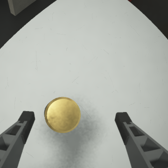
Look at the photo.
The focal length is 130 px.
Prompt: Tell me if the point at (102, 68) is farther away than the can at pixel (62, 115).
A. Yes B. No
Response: A

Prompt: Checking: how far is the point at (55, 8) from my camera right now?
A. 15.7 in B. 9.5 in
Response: A

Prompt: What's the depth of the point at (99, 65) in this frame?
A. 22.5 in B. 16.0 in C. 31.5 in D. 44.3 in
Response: B

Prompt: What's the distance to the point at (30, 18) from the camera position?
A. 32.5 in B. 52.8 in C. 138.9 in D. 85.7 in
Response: B

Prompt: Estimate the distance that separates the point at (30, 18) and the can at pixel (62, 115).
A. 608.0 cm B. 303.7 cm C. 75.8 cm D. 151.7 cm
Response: D

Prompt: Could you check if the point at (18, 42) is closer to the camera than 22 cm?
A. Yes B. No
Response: B

